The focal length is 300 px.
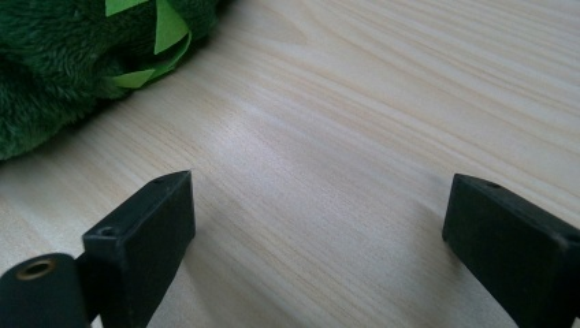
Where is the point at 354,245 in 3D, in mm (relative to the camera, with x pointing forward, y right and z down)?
(101, 22, 28)

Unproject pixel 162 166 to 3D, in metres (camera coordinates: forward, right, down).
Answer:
(0.114, -0.049, 0.001)

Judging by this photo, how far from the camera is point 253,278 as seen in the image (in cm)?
9.6

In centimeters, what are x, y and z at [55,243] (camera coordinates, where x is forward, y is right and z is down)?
(10.0, -8.0, 2.7)

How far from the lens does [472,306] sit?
0.302ft

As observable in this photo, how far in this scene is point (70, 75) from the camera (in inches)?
4.09

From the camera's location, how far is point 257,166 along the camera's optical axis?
4.51 inches

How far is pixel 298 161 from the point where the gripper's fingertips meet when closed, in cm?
0.9

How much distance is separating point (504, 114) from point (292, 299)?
0.12 metres

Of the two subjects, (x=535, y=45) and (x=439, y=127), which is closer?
(x=439, y=127)

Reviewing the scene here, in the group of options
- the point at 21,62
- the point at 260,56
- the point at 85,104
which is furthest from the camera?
the point at 260,56

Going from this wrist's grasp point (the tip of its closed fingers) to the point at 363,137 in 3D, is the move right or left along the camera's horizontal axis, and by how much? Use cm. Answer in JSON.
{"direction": "right", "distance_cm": 2.1}

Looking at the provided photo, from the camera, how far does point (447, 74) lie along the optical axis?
137mm

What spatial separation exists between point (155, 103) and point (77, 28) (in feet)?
0.12

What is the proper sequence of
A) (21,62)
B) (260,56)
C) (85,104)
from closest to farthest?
(21,62) < (85,104) < (260,56)

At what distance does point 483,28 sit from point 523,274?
142 mm

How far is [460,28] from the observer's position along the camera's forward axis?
0.501ft

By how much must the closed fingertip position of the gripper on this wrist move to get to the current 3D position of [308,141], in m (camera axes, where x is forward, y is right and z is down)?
(0.007, -0.001, -0.016)

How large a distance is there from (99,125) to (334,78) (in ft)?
0.34

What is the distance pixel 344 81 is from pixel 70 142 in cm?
11.8

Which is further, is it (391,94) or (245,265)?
(391,94)

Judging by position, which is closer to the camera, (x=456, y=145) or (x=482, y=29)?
(x=456, y=145)

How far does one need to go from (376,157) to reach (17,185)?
13.7 centimetres

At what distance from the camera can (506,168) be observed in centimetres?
11.4

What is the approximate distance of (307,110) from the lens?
0.13m

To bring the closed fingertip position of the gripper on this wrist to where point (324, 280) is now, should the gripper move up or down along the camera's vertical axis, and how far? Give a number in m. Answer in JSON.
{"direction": "down", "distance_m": 0.031}

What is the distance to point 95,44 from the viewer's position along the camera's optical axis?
0.352 ft
